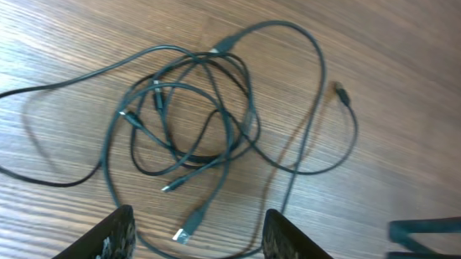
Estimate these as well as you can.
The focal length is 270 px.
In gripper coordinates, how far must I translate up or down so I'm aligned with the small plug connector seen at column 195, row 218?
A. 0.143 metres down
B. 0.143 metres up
A
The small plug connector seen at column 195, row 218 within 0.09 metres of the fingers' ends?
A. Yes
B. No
B
